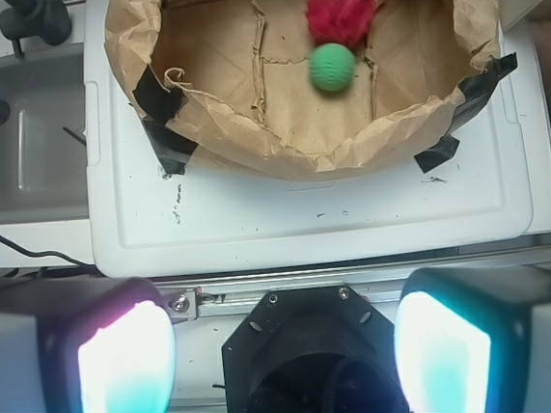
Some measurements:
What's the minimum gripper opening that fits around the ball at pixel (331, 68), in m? Maybe 0.040 meters.
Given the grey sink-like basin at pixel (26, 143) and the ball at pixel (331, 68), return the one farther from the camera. The grey sink-like basin is deeper.
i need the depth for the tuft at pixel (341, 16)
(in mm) It's roughly 261 millimeters from the lens.
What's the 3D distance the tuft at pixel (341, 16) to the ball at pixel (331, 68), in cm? It comes to 4.3 centimeters.
